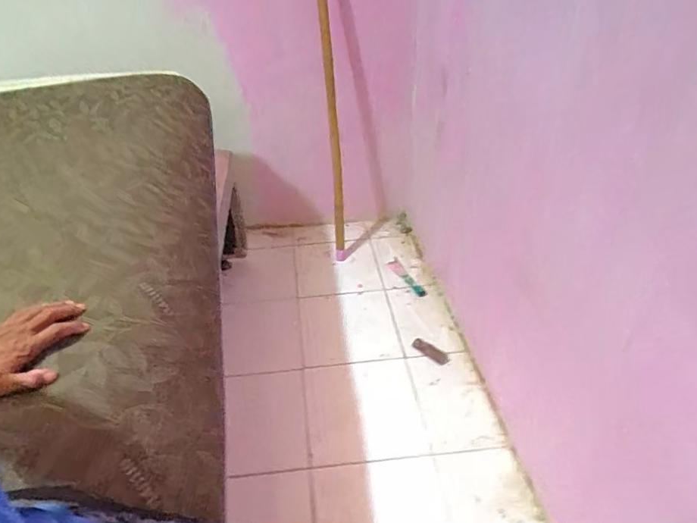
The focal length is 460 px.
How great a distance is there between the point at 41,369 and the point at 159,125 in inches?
26.84

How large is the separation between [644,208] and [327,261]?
3.335 feet

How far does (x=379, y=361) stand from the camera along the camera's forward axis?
138.1cm

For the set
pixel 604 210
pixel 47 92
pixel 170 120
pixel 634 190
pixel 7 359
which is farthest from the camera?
pixel 604 210

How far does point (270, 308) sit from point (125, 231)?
2.964 ft

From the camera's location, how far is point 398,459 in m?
1.138

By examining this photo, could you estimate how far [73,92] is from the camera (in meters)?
1.161

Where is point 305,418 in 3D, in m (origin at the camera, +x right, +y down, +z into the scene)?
(-0.116, 0.419, 1.242)

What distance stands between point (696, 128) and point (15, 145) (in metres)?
1.563

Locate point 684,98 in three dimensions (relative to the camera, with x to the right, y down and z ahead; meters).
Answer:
(0.695, -0.337, 1.003)

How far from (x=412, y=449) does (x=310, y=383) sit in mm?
337

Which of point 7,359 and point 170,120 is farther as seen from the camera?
point 170,120

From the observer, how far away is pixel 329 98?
1.521m

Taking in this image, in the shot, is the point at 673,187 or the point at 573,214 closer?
the point at 673,187

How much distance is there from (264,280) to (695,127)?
4.323 ft

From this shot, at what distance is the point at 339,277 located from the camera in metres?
1.693

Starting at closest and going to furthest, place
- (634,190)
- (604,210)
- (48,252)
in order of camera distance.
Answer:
(48,252) → (634,190) → (604,210)

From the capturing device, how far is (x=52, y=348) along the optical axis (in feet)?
1.834

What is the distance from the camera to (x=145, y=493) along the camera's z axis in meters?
0.517

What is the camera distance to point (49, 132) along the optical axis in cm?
105.3

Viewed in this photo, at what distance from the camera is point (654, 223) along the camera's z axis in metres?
1.400

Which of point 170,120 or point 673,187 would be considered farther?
point 673,187

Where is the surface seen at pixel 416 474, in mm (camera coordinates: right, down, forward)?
(159, 504, 1110)
